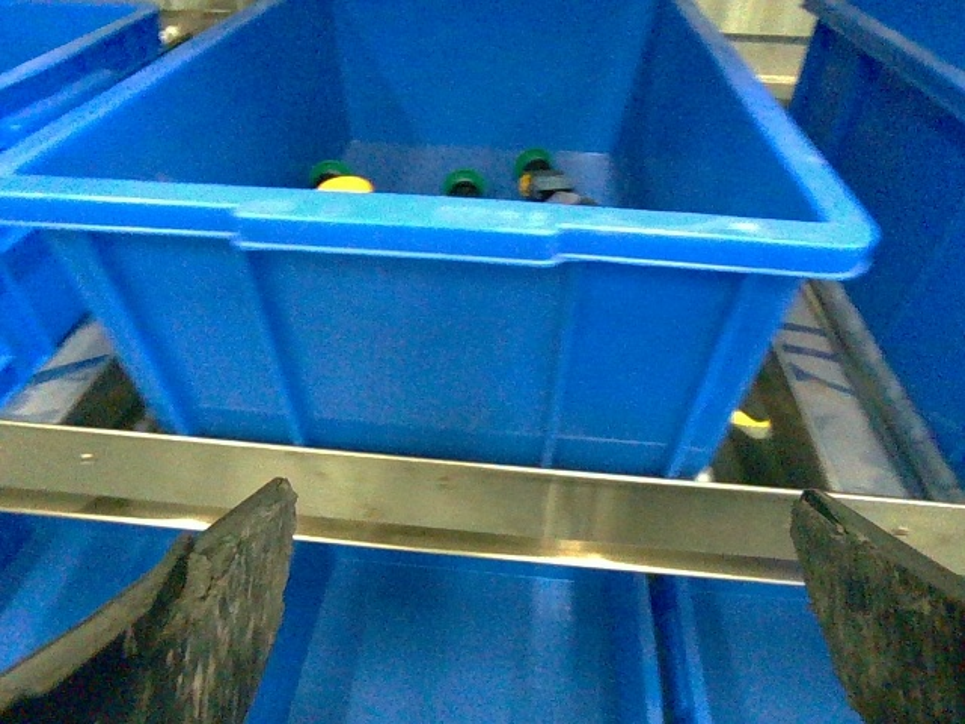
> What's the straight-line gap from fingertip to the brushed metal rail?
7.6 inches.
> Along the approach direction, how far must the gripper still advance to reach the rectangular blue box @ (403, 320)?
5.9 inches.
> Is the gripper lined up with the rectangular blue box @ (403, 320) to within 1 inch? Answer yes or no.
No.
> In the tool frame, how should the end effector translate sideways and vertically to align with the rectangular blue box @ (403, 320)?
Left 1.6 inches, then down 1.5 inches.
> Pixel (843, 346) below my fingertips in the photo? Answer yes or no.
No.
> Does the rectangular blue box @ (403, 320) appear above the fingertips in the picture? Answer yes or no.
Yes.
